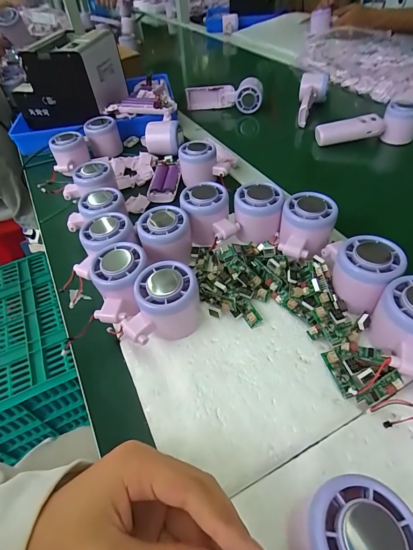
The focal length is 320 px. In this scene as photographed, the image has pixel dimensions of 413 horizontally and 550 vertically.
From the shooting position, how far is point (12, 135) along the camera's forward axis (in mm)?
557

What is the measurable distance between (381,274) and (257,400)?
14.8cm

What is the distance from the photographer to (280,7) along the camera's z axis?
3.655ft

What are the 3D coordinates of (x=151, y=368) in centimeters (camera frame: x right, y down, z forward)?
(-5.0, 8.4, 28.3)

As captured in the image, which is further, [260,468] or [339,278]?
[339,278]

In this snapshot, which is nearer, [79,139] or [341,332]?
[341,332]

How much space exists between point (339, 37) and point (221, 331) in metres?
0.89

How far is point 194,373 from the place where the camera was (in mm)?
277

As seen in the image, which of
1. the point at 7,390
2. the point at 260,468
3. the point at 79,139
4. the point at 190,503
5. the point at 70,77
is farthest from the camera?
the point at 7,390

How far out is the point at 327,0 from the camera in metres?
0.90

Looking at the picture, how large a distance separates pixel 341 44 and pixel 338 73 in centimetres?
16.4

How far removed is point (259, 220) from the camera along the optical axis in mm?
351

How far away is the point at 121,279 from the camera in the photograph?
0.29 meters

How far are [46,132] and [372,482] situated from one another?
2.097 ft

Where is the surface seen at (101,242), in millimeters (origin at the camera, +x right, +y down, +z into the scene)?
(-107, -33, 320)

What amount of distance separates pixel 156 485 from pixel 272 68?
4.711 feet

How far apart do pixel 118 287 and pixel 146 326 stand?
4.6cm

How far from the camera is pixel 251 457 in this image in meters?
0.23

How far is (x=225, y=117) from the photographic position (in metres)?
0.70

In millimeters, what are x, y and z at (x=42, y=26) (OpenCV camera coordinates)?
(-552, -838, 1063)

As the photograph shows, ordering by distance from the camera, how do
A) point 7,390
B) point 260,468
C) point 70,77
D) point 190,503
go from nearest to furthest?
point 190,503, point 260,468, point 70,77, point 7,390

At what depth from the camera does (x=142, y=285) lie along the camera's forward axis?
281mm

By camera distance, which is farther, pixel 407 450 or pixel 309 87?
pixel 309 87
